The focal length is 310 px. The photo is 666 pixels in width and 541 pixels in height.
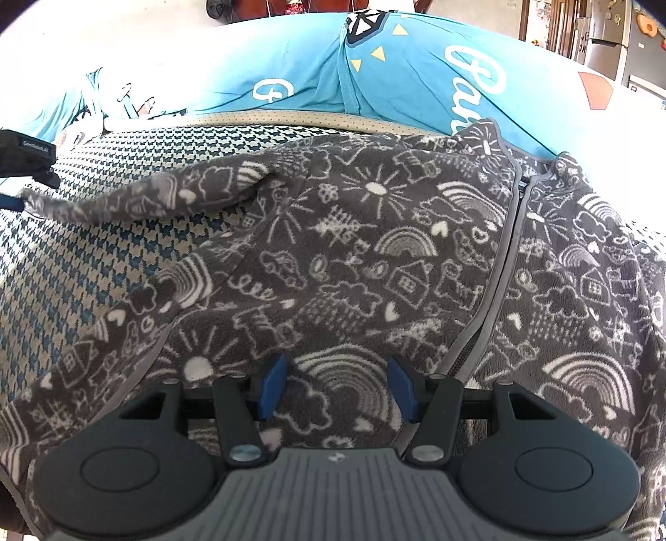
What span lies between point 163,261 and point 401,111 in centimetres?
33.4

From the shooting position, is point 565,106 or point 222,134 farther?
point 222,134

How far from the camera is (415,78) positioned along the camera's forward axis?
322 millimetres

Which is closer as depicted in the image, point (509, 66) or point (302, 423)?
point (302, 423)

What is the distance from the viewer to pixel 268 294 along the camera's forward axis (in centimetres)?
19.1

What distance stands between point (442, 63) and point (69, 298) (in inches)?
19.17

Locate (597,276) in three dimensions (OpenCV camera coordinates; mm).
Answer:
(211, -11, 183)

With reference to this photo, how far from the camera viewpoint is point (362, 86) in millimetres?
348

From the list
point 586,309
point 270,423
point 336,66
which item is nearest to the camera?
point 270,423

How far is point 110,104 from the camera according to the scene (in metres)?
0.50

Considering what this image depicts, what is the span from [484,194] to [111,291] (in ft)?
1.08

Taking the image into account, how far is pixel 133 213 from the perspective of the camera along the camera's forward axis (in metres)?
0.25

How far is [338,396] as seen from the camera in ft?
0.48

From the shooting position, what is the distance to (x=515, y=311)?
17.7 cm

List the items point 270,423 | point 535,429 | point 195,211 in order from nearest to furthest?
1. point 535,429
2. point 270,423
3. point 195,211

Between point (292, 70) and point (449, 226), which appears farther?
point (292, 70)

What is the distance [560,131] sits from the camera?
0.920 ft

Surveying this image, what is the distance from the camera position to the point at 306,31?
331 mm

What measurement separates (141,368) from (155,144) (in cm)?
42.0

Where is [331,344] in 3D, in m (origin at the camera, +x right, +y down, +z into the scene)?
(-0.002, 0.029, 0.163)

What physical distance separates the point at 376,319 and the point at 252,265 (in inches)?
3.45

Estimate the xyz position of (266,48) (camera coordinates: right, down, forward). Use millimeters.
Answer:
(-105, -370, 361)

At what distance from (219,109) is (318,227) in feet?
1.31
